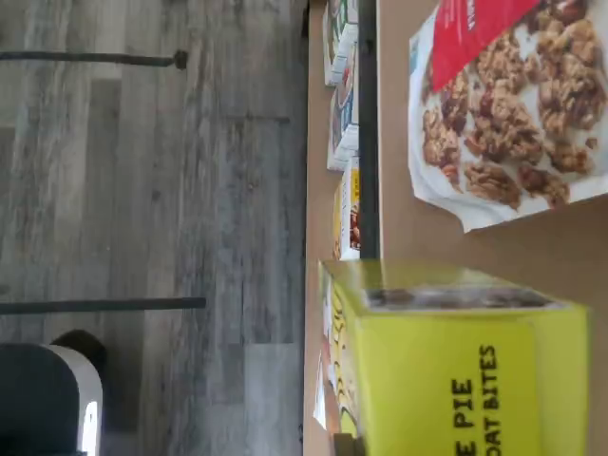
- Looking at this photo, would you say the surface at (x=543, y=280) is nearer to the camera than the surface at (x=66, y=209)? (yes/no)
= yes
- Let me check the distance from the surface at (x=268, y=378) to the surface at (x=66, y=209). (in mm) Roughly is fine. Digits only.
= 469
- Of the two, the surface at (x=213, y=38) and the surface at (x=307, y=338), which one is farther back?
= surface at (x=213, y=38)
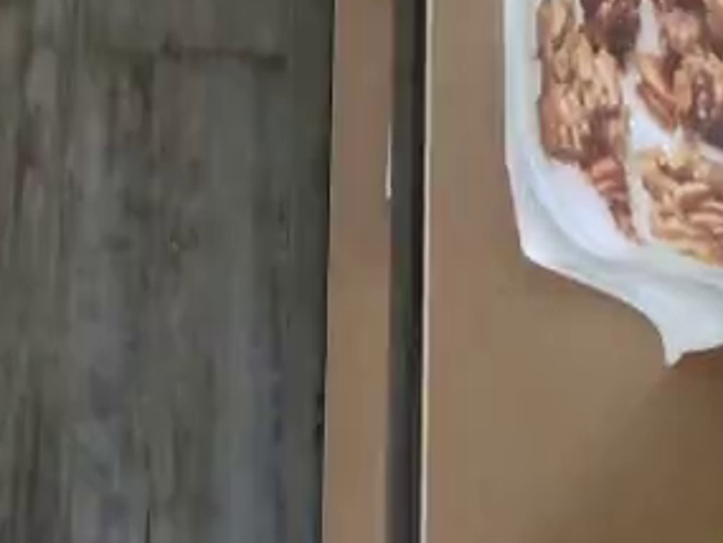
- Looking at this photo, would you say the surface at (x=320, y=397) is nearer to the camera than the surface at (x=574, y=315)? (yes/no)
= no
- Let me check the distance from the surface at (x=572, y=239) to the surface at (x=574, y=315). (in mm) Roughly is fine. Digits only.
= 22
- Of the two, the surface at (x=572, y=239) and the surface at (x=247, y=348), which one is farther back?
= surface at (x=247, y=348)
